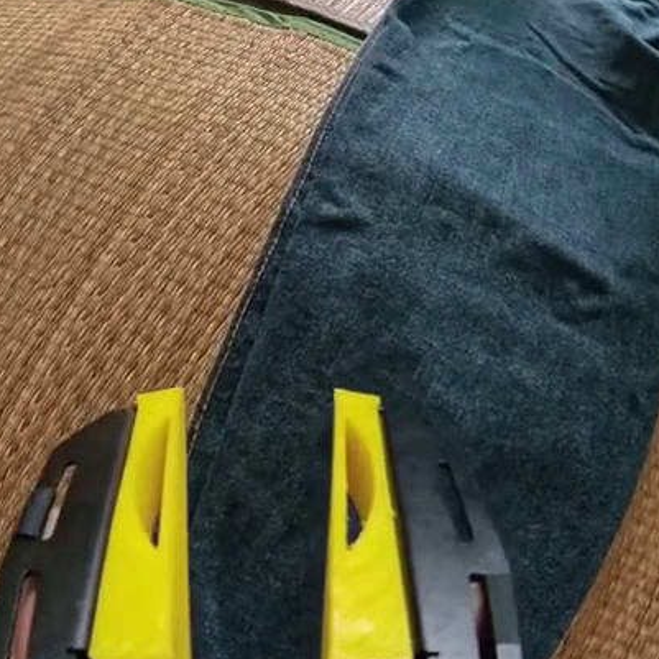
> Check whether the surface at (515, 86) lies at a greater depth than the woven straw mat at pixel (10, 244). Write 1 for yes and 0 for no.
1
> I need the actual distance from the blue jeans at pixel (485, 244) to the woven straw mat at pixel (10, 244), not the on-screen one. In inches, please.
10.4 inches
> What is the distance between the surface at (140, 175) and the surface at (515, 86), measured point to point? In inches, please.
10.0 inches
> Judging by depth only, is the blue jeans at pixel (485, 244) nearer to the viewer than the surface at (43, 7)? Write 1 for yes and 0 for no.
1
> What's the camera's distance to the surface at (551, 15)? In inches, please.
13.0 inches
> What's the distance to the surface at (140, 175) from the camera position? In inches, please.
9.5 inches
